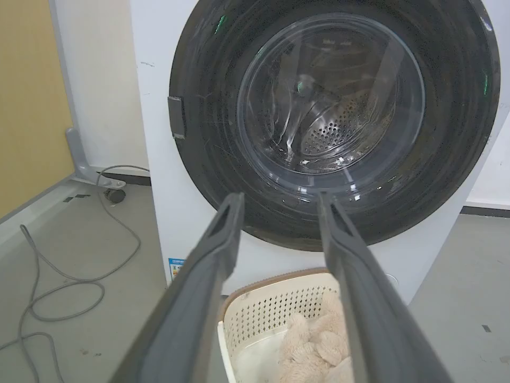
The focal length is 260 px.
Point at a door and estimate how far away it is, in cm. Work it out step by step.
Pixel: (458, 107)
Endpoints: (171, 125), (492, 125)
Size in the image = 492 - 171 = 321 px
Real size: about 49.6 cm
Depth = focal length * real size / size in the image = 260 * 49.6 / 321 = 40.2 cm
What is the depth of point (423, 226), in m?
0.548
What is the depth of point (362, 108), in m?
0.469
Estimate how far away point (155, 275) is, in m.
0.726
